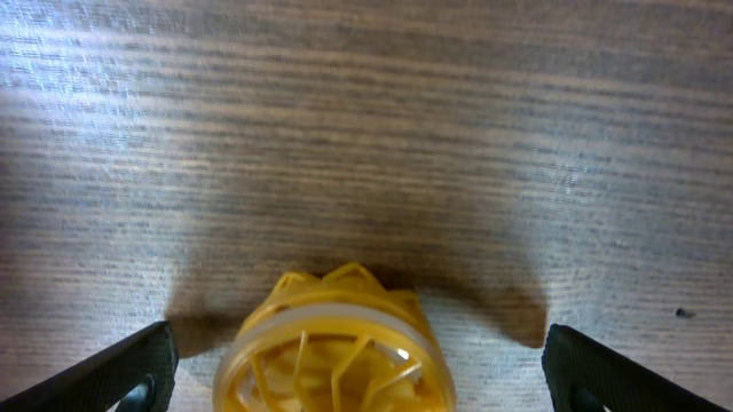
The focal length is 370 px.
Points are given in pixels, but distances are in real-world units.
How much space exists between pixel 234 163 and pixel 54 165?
41mm

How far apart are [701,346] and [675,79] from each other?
76mm

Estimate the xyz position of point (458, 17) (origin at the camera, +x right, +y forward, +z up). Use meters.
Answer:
(0.020, 0.078, 0.040)

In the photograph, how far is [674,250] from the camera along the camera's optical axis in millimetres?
96

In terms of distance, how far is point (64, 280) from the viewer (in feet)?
0.307

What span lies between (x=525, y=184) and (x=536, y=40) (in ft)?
0.106

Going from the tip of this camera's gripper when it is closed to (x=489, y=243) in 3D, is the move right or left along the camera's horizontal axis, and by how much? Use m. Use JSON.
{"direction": "right", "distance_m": 0.032}

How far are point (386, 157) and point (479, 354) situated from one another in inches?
2.43

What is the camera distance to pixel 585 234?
0.094 meters

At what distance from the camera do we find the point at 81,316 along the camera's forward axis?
0.097 m

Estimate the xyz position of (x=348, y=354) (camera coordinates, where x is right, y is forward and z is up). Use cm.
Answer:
(-0.3, 7.2, -2.9)

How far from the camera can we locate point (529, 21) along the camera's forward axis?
0.258 feet

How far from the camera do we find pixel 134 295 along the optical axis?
95mm

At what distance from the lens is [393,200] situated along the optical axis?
9.0cm

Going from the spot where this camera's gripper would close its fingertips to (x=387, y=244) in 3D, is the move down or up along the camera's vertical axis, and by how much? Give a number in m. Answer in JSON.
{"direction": "up", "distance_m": 0.025}

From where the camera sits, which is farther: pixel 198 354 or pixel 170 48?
pixel 198 354

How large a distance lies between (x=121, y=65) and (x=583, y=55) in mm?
100

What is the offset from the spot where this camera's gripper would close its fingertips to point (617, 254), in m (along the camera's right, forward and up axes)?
(0.066, 0.001, 0.022)

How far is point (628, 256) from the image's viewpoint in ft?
0.314

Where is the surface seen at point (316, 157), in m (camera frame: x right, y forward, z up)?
(-0.011, 0.086, 0.011)

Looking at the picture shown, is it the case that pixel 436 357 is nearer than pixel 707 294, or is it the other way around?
pixel 436 357

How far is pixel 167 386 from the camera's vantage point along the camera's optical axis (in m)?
0.091

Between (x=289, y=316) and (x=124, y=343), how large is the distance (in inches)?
1.45

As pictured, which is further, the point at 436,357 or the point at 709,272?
the point at 709,272

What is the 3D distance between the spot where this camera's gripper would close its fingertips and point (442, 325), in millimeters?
22
